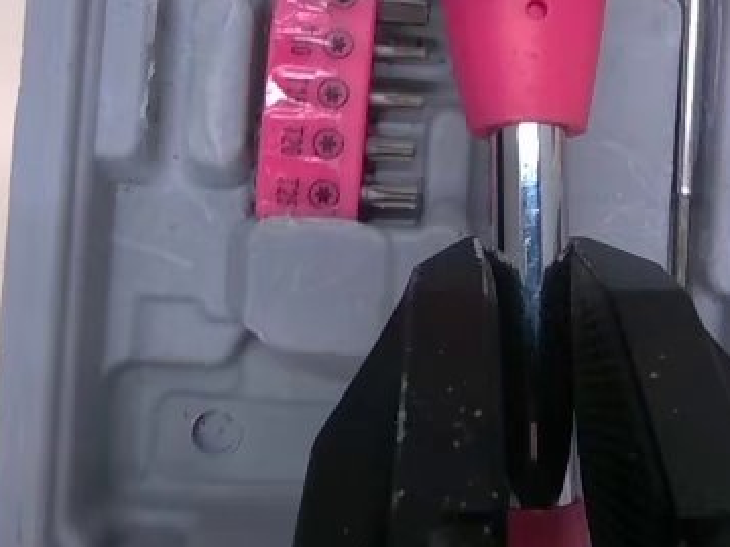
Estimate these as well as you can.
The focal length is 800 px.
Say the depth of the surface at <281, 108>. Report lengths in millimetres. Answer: about 119 mm
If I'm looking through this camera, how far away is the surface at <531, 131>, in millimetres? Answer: about 96 mm
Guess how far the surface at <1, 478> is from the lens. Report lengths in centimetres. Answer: about 12 cm
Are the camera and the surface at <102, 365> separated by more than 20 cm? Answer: no
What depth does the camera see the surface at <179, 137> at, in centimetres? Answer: about 13 cm
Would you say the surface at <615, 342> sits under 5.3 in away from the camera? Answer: yes
